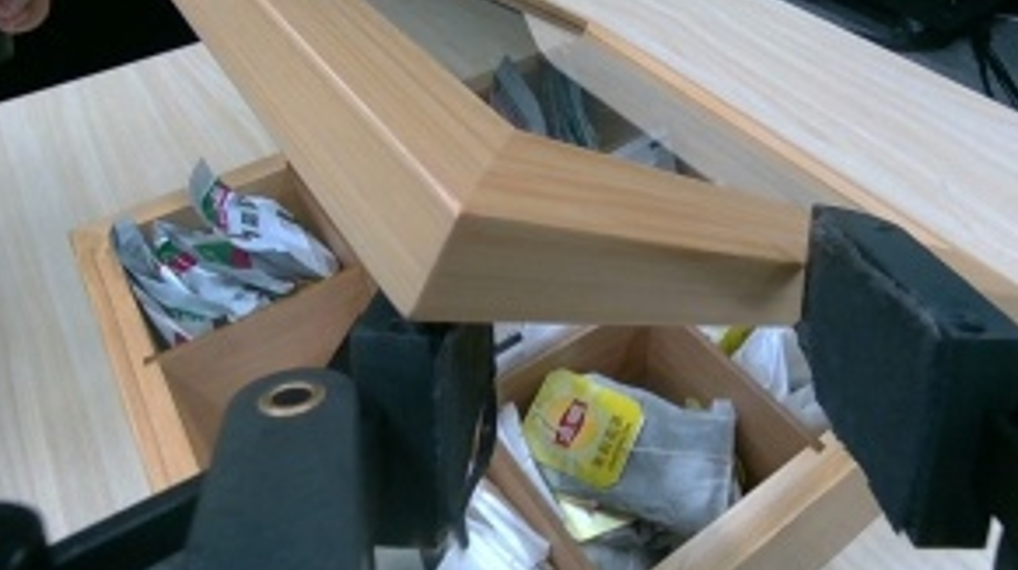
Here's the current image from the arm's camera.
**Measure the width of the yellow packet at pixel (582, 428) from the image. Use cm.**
3.1cm

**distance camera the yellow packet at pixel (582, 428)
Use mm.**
224mm

